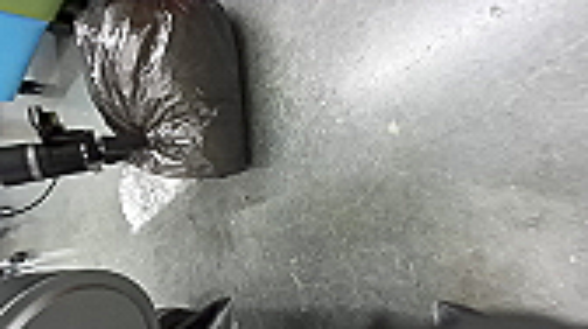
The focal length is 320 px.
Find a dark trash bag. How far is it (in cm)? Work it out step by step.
Position in the image: (159, 47)
Edge pixels: (92, 89), (239, 89)
Size in the image = 239 − 92 = 147 px
Physical size ≈ 22.0 cm
Depth = focal length × physical size ÷ size in the image = 320 × 22.0 ÷ 147 = 47.9 cm
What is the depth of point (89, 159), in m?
0.50
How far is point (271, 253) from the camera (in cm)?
55.2
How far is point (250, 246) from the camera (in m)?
0.58
